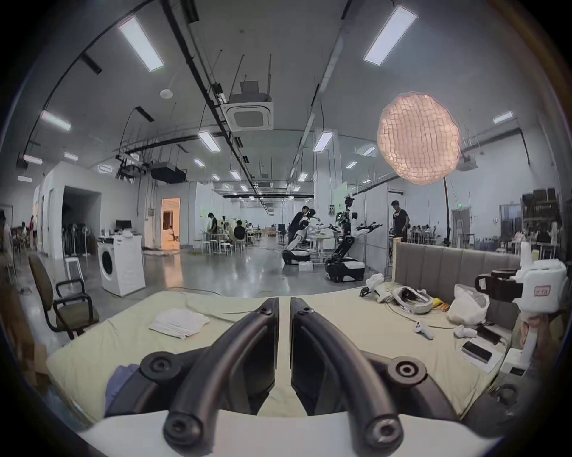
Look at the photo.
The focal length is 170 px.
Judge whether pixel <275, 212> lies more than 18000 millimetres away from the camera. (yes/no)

no

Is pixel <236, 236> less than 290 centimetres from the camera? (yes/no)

no

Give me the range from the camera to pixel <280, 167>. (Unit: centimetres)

821.6 centimetres

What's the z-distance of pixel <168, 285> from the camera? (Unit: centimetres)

238.7 centimetres

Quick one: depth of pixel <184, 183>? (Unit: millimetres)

6496 millimetres

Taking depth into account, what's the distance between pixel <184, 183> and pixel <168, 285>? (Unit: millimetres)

5660 millimetres

